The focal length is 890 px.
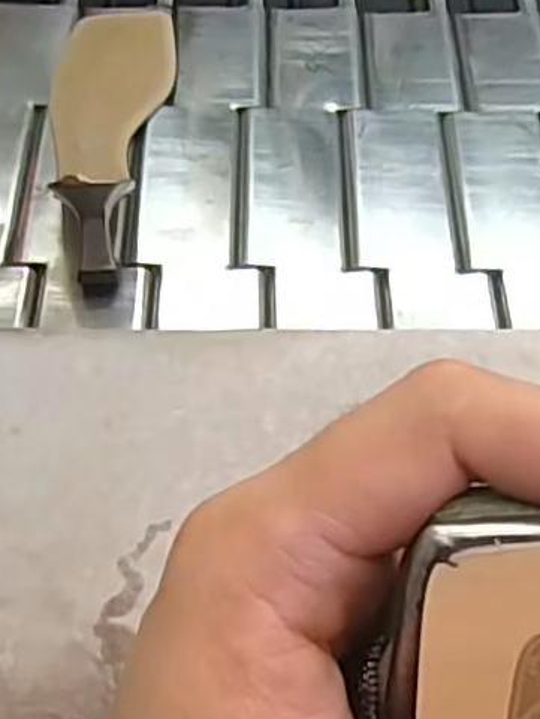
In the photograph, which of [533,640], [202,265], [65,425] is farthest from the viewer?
[202,265]

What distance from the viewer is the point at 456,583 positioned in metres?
0.126

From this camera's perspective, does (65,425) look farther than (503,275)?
No

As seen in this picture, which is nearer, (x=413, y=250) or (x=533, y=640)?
(x=533, y=640)

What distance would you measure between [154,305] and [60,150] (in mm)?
120

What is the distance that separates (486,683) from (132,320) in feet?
1.228

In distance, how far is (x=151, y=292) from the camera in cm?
49.3

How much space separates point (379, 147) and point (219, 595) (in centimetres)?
45.7

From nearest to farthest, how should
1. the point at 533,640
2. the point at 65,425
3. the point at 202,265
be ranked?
the point at 533,640
the point at 65,425
the point at 202,265

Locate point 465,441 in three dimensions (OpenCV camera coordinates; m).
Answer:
(0.028, 0.012, 0.131)

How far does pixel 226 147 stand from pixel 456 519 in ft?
1.451

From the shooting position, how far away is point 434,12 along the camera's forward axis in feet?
2.055

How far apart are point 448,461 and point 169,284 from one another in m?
0.377

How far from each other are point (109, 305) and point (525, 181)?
0.260 m

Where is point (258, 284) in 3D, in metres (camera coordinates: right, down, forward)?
(-0.007, -0.042, 0.500)

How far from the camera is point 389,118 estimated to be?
56.8 centimetres

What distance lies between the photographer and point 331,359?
0.409m

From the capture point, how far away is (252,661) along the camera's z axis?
0.132 metres

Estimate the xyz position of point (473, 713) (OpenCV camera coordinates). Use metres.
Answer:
(0.029, 0.051, 0.129)

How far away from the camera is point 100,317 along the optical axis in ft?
1.569

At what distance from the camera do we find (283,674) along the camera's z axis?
0.133 meters

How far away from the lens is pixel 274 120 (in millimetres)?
562

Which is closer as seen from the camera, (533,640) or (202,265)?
(533,640)
